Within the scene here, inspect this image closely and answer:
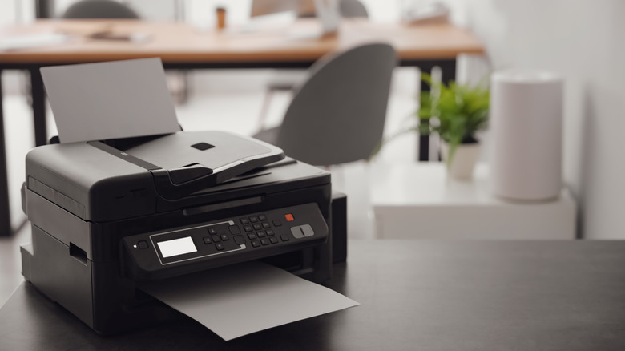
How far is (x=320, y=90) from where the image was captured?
278 centimetres

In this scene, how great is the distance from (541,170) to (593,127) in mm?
182

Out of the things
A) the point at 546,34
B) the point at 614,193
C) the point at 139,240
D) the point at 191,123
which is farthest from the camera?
the point at 191,123

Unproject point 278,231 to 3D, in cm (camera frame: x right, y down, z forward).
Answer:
(-4, 7, 105)

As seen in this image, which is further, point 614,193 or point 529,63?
point 529,63

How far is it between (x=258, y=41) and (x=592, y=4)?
1.67m

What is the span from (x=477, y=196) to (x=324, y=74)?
29.0 inches

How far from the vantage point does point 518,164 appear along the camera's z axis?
7.36 ft

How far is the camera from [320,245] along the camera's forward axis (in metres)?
1.12

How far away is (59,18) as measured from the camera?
14.2 ft

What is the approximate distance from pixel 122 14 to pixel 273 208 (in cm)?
358

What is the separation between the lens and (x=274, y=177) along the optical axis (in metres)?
1.09

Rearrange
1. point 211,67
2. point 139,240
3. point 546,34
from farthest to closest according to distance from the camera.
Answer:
point 211,67 > point 546,34 > point 139,240

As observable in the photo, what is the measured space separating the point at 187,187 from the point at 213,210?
0.05 m

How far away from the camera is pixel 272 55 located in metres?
3.18

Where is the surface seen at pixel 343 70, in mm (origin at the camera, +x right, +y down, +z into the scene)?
(107, -364, 2789)

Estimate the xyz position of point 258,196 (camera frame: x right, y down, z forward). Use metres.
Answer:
(-0.07, 0.03, 1.06)

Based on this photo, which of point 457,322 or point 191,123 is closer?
point 457,322

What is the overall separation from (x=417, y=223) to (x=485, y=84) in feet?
4.54

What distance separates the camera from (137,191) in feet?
3.16

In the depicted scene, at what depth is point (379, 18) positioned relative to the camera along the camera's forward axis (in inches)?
263

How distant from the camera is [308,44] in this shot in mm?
3344

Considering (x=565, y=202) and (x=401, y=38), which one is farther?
(x=401, y=38)
